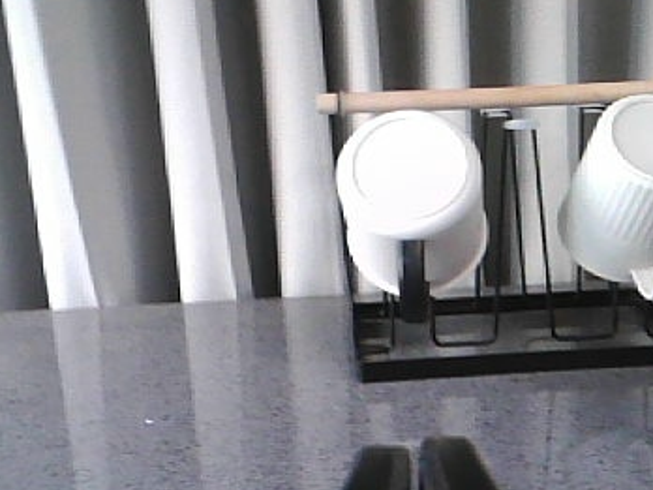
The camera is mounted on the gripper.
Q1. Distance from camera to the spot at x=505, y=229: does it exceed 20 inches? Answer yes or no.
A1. yes

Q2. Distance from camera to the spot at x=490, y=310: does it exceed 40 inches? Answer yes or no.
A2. no

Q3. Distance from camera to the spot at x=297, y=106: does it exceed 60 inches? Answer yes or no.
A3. no

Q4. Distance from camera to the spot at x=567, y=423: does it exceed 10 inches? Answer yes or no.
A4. yes

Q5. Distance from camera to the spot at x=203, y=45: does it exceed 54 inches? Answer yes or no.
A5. no

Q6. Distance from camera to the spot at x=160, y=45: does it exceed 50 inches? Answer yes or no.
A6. no

